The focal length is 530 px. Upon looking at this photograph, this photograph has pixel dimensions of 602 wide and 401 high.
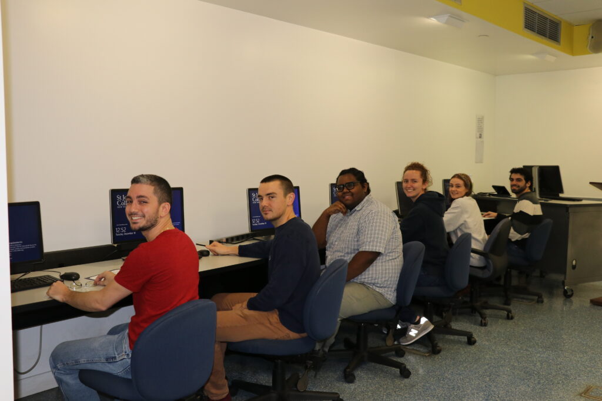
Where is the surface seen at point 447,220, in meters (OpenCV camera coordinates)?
(1.25, 0.17, 4.57)

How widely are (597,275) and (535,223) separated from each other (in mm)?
1279

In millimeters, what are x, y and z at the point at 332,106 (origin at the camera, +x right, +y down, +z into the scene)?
(301, -900, 5109)

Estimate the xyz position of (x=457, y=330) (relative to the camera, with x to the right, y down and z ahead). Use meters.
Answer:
(1.17, 0.97, 3.98)

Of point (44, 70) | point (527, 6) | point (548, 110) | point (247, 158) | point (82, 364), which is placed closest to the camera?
point (82, 364)

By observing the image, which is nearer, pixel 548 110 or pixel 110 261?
pixel 110 261

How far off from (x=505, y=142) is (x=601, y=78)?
1.47 m

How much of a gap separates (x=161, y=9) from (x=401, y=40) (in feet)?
8.76

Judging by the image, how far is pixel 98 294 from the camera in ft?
7.09

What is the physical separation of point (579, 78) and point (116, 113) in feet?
20.6

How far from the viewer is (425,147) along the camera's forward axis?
6438mm

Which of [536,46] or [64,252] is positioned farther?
[536,46]

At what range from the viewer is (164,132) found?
147 inches

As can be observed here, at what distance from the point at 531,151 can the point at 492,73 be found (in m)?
1.24

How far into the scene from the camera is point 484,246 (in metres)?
4.45

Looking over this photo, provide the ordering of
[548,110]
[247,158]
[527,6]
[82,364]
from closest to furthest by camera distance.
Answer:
1. [82,364]
2. [247,158]
3. [527,6]
4. [548,110]

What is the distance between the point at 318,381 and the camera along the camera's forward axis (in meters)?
3.28

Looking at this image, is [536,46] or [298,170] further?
[536,46]

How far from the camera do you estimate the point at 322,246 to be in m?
3.85

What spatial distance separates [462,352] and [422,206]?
108 centimetres

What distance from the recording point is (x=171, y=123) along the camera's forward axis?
377cm

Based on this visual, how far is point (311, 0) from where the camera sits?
4.00m

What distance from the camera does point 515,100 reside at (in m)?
7.67
